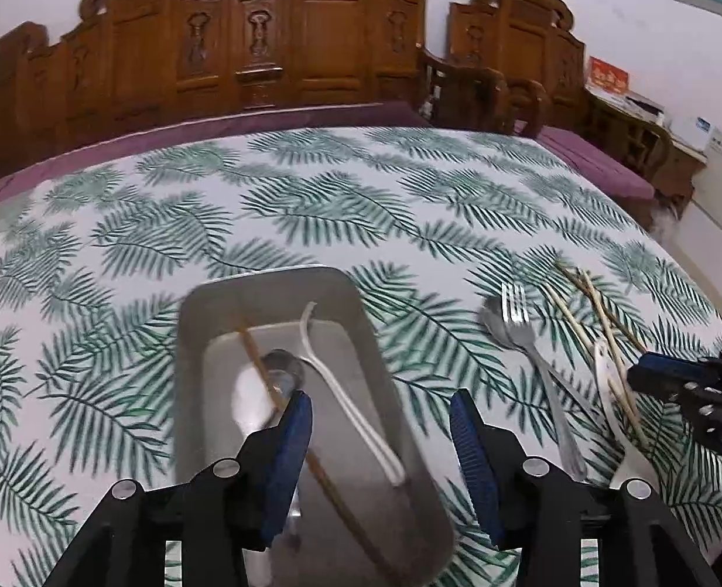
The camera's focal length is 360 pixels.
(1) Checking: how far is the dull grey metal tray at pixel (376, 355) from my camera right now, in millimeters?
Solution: 213 mm
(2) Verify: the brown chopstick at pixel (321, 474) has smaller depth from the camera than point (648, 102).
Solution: yes
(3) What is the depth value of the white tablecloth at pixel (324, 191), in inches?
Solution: 17.6 in
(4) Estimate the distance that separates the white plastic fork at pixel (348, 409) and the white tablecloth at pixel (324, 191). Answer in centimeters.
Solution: 30.2 cm
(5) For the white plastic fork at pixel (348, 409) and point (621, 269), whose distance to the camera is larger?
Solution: point (621, 269)
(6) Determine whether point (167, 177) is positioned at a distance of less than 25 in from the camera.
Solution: yes
